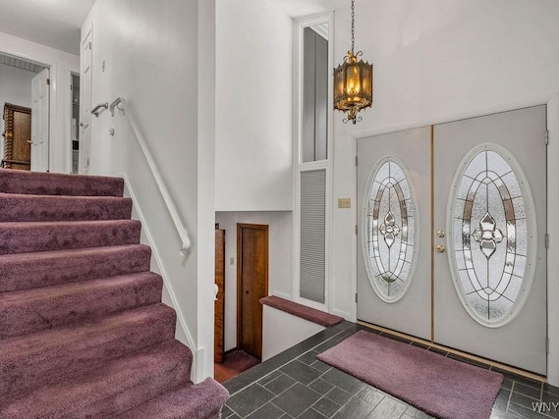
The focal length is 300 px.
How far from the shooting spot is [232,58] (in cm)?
314

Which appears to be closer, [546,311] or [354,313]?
[546,311]

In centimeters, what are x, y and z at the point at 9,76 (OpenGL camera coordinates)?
(-503, 249, -552)

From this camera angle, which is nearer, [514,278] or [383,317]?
[514,278]

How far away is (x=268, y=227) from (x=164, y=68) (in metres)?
2.47

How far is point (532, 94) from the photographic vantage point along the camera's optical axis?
235cm

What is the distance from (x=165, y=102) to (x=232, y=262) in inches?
120

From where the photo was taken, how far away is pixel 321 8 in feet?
11.7

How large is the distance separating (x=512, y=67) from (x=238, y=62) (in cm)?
247

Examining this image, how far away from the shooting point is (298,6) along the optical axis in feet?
11.7

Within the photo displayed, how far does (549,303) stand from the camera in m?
2.28

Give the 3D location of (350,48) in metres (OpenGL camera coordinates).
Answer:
(0.80, 1.83, -3.42)

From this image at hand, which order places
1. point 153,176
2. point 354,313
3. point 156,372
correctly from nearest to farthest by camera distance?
point 156,372, point 153,176, point 354,313

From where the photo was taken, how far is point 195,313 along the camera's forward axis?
73.8 inches

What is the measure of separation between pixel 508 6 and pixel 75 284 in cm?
384

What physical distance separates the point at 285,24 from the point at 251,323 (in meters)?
4.18

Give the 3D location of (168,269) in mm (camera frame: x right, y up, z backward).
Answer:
(-798, -430, -2146)

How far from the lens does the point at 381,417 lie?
1910 mm

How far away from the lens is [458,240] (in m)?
2.73

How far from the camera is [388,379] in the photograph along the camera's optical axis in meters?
2.28

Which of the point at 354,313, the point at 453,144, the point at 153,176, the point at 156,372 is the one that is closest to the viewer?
the point at 156,372

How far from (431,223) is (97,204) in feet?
9.80

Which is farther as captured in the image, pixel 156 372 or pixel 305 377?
pixel 305 377
